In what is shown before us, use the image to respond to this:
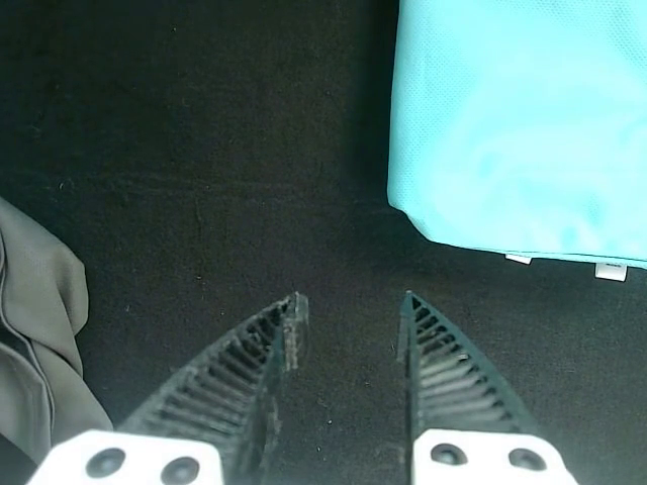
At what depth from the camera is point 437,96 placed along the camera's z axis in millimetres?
223

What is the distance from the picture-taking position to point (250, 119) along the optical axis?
0.256 m

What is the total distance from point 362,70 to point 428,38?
4.4cm

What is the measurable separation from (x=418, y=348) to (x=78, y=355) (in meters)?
0.213

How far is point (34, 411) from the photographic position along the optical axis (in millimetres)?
242

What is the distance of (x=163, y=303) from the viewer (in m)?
0.258

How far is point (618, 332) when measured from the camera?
0.872 feet

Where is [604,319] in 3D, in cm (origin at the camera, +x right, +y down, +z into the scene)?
(16.5, 4.8, 26.6)

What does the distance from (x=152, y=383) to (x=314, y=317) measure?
0.099 metres

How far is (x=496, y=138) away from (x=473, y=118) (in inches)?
0.59

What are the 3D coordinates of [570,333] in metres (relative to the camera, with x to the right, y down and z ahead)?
(0.145, 0.056, 0.266)

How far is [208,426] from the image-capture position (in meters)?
0.085

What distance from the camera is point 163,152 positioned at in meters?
0.255

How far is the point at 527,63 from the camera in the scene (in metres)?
0.223

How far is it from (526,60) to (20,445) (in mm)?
333

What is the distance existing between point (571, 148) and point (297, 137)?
0.139m

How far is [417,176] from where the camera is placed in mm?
221

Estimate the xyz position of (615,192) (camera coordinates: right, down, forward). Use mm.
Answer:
(145, -21, 225)
